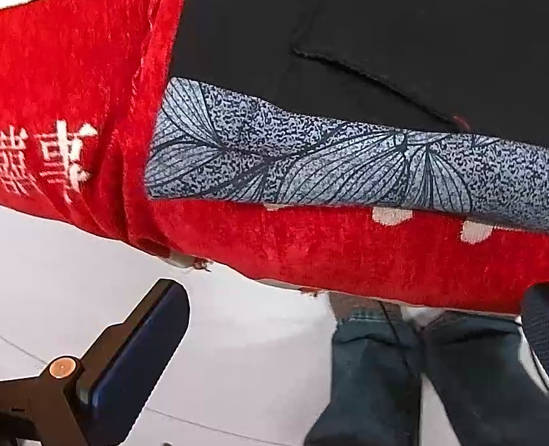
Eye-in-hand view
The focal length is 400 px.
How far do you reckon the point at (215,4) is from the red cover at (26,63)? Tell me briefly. About 166 mm, straight-line.
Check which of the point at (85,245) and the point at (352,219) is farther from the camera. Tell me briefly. The point at (85,245) is the farther one.
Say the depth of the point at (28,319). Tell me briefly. About 907 mm.
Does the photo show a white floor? Yes
